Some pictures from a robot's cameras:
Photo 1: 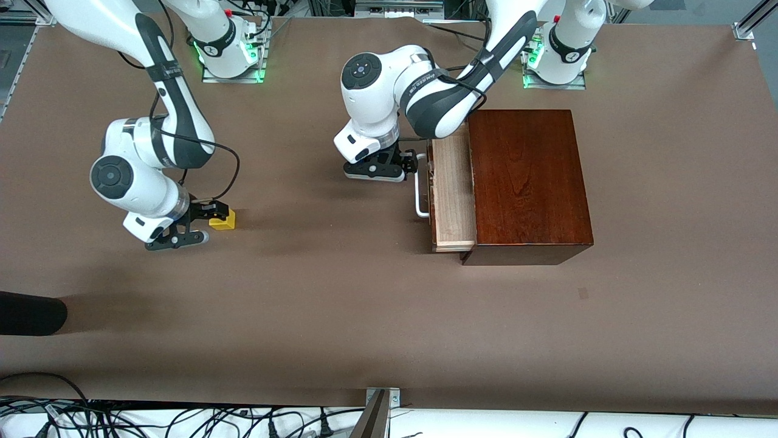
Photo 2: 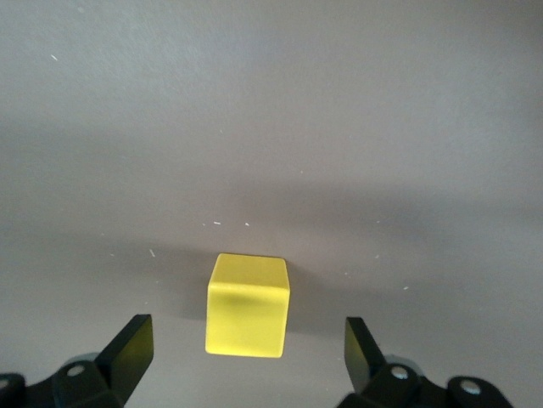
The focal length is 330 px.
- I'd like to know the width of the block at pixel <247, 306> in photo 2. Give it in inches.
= 2.0
